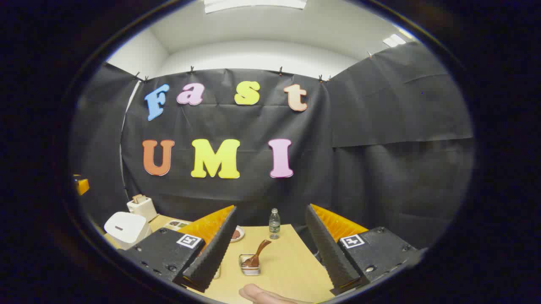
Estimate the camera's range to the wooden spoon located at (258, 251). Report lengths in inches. approx. 15.6 in
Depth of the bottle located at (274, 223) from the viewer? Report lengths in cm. approx. 63.6 cm
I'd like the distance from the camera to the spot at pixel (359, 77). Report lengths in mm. approx. 689 mm
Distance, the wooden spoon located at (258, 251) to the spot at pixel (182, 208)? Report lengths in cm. approx. 71.7 cm
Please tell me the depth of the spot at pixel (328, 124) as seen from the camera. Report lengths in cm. approx. 102.2 cm
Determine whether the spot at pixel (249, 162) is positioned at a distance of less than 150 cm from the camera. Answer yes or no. yes
